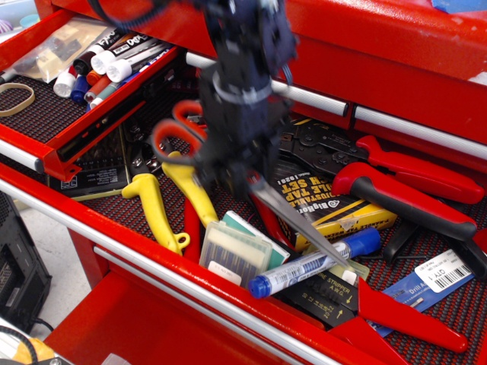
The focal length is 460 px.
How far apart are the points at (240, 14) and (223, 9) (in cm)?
1.0
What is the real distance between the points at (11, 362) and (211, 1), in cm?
22.2
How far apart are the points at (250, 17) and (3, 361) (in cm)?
23.4
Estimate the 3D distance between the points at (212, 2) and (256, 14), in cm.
3.9
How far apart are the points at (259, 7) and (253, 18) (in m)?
0.007
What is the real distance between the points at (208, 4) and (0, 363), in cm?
22.7
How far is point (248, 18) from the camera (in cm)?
24.8
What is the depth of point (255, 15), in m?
0.256
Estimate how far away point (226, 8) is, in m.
0.227
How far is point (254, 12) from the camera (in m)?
0.250
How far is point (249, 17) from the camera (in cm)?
24.9
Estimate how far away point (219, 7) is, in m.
0.235
